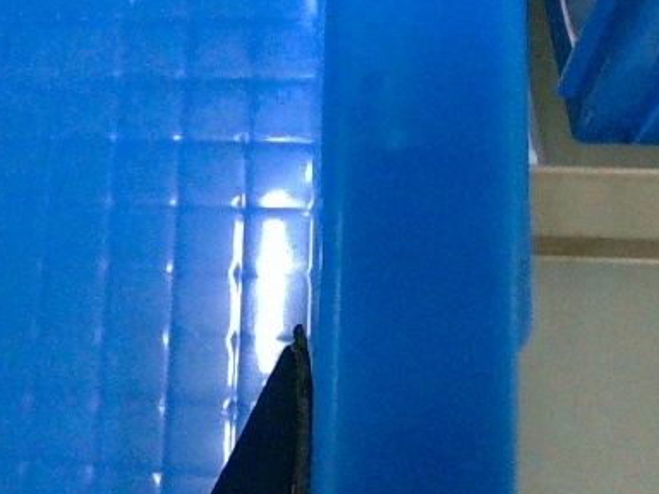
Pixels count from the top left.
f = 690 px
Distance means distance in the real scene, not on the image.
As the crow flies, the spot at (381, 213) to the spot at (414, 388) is 0.6 inches.
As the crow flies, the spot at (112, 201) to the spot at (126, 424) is 2.7 inches.
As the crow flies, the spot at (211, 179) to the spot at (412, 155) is 6.3 inches.
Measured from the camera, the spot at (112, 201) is 8.3 inches away.
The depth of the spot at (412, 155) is 2.5 inches.
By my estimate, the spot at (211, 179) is 8.4 inches from the camera.
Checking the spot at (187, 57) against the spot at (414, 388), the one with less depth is the spot at (414, 388).
